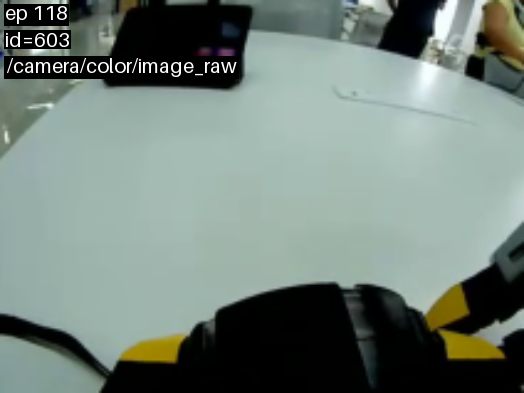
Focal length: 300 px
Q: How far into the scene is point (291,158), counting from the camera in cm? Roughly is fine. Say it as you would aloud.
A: Twenty-nine centimetres
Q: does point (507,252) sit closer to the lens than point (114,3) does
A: Yes
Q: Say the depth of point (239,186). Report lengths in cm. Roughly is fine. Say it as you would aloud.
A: Twenty-five centimetres
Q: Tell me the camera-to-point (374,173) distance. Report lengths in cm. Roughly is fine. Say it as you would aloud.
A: Twenty-eight centimetres
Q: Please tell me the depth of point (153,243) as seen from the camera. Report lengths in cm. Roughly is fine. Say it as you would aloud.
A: Nineteen centimetres
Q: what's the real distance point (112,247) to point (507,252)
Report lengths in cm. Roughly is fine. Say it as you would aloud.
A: Twenty-four centimetres
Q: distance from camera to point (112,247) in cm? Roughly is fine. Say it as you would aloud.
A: Nineteen centimetres
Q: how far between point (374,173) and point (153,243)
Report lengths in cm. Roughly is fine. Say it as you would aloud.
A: Twenty-one centimetres
